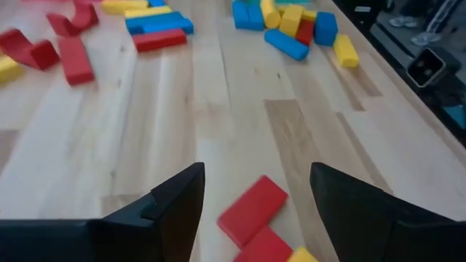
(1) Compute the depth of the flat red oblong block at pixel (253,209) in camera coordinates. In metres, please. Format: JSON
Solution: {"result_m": 0.197}
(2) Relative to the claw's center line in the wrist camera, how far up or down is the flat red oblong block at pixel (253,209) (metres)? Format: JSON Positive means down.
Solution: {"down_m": 0.072}
